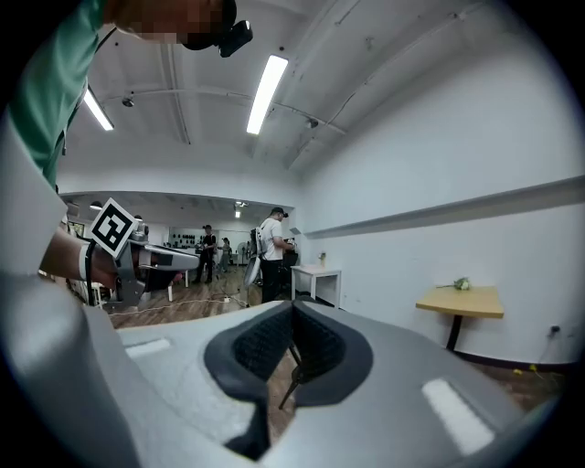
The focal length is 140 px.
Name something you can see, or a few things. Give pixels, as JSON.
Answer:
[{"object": "thin chair leg", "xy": [292, 386]}]

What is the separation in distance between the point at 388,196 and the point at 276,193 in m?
2.46

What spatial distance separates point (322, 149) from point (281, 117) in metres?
1.09

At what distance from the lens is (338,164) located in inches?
89.98

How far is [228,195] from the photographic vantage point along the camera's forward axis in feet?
9.08

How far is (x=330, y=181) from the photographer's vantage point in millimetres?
2486

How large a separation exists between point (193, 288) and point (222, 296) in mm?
977

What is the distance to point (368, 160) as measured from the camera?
1.69 meters

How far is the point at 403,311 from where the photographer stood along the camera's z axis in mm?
1219

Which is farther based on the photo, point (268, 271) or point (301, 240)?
point (301, 240)

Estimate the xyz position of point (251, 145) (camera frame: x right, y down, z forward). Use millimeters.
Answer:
(-1002, -2070, 2887)

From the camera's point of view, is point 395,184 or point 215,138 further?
point 215,138

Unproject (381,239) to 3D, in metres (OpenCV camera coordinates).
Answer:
(1.164, 0.088, 1.642)

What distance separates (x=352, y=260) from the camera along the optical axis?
2.08 meters

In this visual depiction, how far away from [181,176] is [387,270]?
401.8 cm

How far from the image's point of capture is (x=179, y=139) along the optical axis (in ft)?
7.25

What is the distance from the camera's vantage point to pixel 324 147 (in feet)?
8.47

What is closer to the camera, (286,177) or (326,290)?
(326,290)
